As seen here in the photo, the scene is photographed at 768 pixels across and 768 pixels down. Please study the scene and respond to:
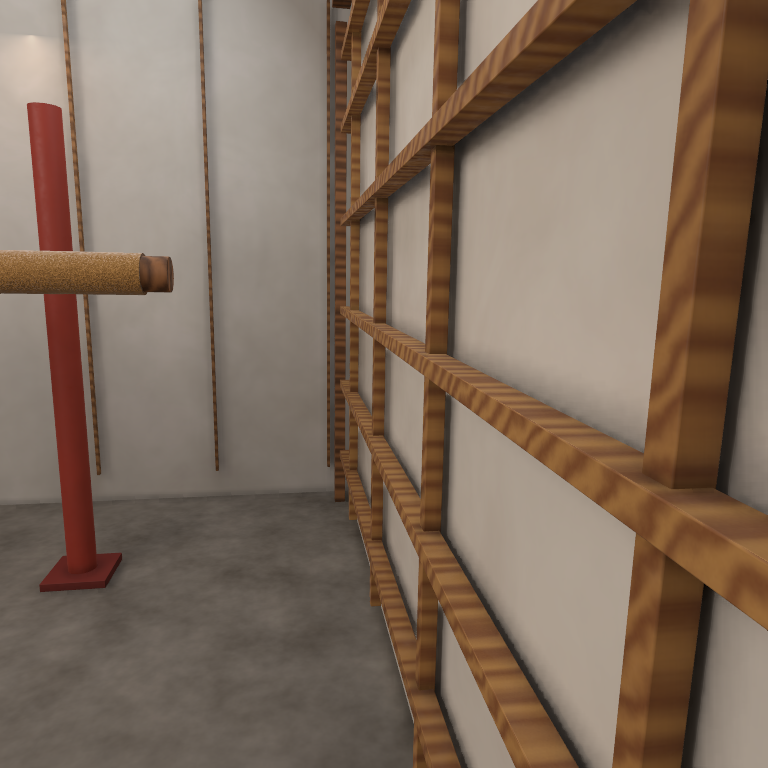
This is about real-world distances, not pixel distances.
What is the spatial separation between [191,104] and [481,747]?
272.5cm

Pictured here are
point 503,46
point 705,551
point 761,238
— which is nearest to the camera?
point 705,551

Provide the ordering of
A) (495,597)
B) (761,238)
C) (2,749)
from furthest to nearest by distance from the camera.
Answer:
(2,749) → (495,597) → (761,238)

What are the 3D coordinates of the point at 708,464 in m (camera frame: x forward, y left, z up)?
(0.394, -0.220, -0.055)

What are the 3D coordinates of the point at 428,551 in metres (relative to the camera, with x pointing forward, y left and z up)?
(1.054, -0.081, -0.304)

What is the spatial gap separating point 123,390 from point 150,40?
5.214 feet

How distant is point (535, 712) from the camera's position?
2.186 feet

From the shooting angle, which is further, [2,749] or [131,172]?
[131,172]

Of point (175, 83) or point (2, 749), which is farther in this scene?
point (175, 83)

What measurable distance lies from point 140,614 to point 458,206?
170.3cm

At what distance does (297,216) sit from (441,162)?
191.2 centimetres

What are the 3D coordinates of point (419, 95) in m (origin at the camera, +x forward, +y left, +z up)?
(1.334, -0.082, 0.662)

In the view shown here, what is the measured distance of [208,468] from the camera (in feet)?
9.707

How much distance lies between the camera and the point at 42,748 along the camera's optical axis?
1391mm

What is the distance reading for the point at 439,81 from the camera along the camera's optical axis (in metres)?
0.989

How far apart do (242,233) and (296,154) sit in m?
0.452

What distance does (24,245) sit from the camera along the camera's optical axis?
8.660 feet

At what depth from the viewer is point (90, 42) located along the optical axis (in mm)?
2536

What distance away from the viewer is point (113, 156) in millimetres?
2632

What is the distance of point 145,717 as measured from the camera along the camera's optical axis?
1493 millimetres

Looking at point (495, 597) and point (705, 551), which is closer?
point (705, 551)

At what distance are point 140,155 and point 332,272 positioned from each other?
1012 mm

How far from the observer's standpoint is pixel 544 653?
707 mm
